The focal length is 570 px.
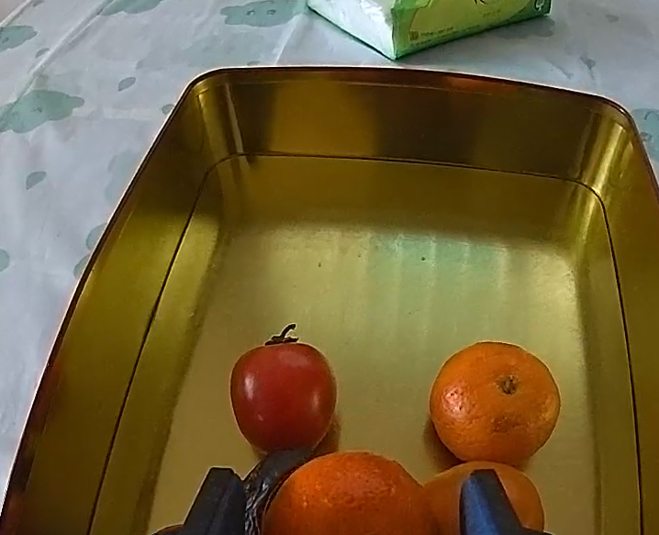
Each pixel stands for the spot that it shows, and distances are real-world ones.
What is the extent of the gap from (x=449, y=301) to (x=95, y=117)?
22.1 cm

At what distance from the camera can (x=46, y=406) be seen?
0.441 ft

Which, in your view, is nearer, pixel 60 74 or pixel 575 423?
pixel 575 423

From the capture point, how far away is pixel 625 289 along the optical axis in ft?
0.635

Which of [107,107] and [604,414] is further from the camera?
[107,107]

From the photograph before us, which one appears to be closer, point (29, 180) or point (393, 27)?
point (29, 180)

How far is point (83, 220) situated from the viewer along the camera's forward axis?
0.244 meters

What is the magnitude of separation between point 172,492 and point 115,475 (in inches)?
0.84

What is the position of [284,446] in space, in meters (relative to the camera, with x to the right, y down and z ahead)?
(-0.013, 0.051, 0.155)

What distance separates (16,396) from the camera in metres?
0.189

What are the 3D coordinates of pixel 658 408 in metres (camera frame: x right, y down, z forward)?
(0.102, 0.041, 0.150)

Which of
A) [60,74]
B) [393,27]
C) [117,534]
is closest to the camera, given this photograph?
[117,534]

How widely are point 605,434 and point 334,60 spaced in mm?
241

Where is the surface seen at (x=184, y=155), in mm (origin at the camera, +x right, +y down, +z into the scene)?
(-57, -45, 216)

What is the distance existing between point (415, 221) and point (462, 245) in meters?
0.022

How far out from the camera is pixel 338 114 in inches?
9.05

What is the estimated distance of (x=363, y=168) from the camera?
24.6cm

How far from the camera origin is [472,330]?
19.4 cm

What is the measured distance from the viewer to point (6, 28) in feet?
1.344

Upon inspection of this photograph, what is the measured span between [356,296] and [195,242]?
71mm

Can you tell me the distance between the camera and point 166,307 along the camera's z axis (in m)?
0.208

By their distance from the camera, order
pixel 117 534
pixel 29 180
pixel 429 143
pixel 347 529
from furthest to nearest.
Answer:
pixel 29 180, pixel 429 143, pixel 117 534, pixel 347 529

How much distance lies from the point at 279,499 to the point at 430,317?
0.098 meters
